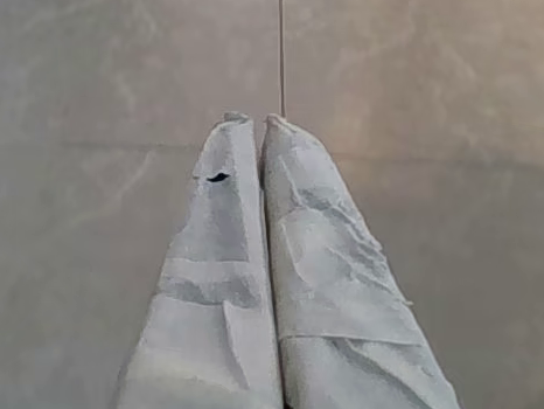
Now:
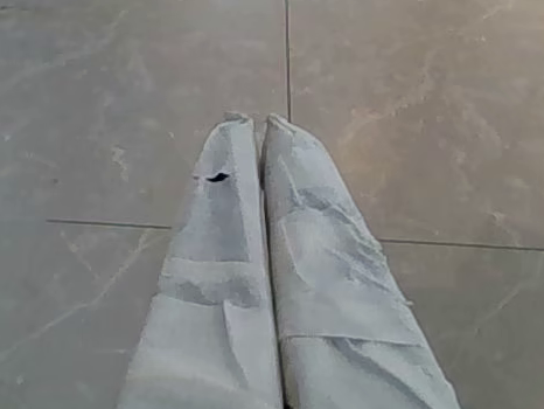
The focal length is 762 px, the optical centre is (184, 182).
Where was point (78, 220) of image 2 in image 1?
[89, 142]
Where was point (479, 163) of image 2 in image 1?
[454, 94]
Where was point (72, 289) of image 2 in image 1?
[85, 199]
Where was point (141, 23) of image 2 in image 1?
out of view
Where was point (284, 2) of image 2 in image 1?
out of view
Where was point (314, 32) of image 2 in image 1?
out of view
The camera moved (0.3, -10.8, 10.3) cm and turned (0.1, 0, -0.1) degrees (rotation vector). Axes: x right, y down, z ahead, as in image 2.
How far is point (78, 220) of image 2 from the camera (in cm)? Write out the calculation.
Same point in image 1: (89, 142)
Lens distortion: small
Without the rotation = (89, 142) rotated by (-0.1, 0, 0.1) degrees = (89, 143)
Parallax in y = 143 − 220 = -77 px
Pixels from centre = 143 − 182 = -39 px
Depth = (focal length × move down − pixels from centre × move ahead) ÷ parallax = (762 × (-10.8) − (-39) × 10.3) ÷ (-77) = (-8229.6 − (-401.7)) ÷ (-77) = -7827.9 ÷ (-77) = 101.7 cm
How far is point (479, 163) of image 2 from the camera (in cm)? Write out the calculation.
Same point in image 1: (454, 94)
Lens distortion: small
Without the rotation = (454, 94) rotated by (-0.1, 0, 0.1) degrees = (454, 96)
Parallax in y = 96 − 163 = -67 px
Pixels from centre = 96 − 182 = -86 px
Depth = (focal length × move down − pixels from centre × move ahead) ÷ parallax = (762 × (-10.8) − (-86) × 10.3) ÷ (-67) = (-8229.6 − (-885.8)) ÷ (-67) = -7343.8 ÷ (-67) = 109.6 cm
